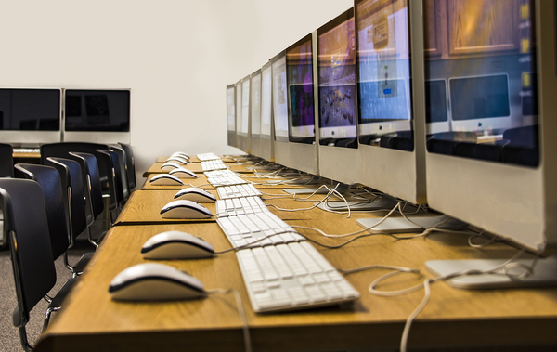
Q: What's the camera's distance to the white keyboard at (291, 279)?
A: 83.9 cm
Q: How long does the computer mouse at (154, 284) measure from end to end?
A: 10.9 cm
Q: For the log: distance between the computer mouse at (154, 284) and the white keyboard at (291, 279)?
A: 16.6 cm
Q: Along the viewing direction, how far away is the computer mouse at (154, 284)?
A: 81.3 cm
